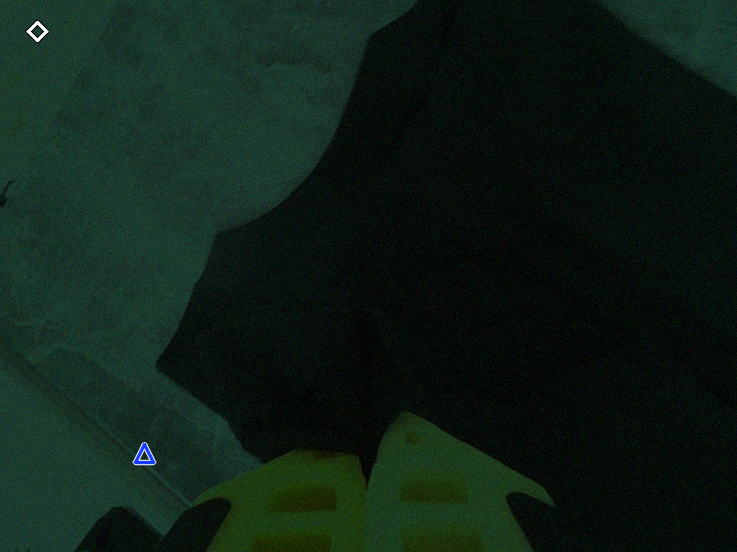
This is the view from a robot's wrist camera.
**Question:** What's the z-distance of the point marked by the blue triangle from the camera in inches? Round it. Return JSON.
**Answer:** {"value_in": 10}

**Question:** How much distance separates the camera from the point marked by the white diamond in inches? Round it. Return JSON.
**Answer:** {"value_in": 10}

